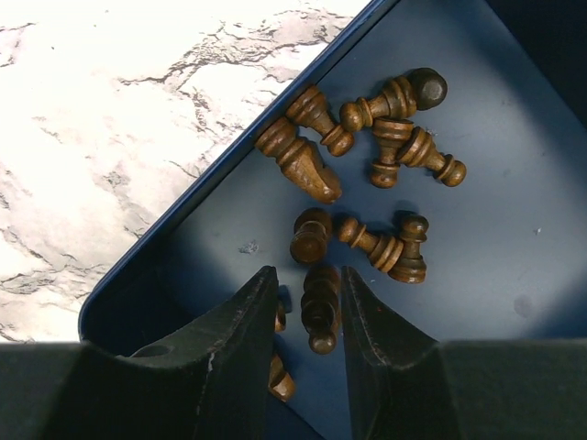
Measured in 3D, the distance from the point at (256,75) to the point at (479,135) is 4 inches.
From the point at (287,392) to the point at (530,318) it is 5 inches.
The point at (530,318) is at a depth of 7 inches.
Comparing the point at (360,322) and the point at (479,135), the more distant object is the point at (479,135).
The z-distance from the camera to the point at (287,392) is 7 inches.
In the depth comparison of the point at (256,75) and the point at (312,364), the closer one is the point at (256,75).
